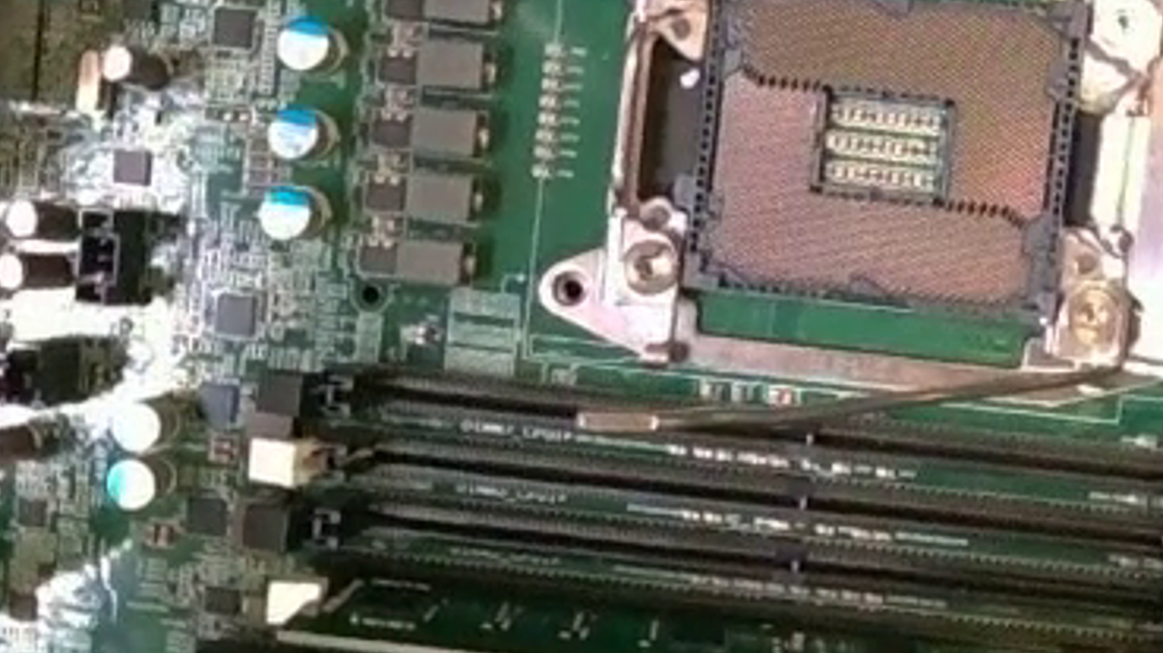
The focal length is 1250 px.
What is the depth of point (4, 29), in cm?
19.0
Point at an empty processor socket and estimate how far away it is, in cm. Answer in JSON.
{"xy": [884, 152], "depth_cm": 19.9}
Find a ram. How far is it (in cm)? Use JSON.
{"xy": [739, 613], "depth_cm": 19.8}
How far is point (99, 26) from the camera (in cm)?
20.0
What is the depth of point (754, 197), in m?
0.198
